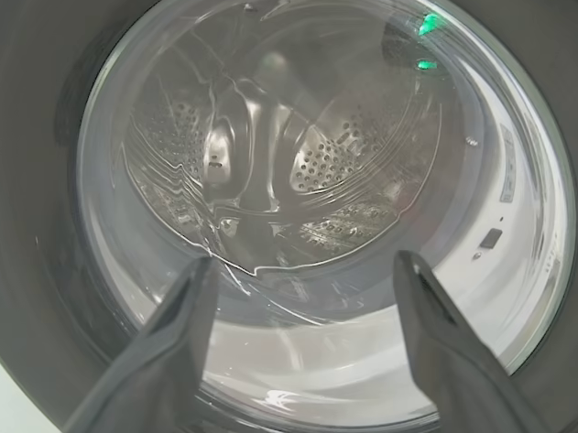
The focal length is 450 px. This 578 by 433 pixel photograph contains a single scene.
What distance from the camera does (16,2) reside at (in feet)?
0.703

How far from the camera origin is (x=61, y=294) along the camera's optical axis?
1.049 feet

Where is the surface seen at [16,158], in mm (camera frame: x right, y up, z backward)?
(-160, 34, -269)

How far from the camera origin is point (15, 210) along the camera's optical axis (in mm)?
286

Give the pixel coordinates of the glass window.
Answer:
[321, 145]

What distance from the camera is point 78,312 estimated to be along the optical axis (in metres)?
0.328

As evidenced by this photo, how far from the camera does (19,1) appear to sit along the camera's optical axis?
215mm

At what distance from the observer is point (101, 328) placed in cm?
33.6

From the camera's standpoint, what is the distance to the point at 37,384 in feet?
1.089

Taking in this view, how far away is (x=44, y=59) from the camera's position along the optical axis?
0.241 m
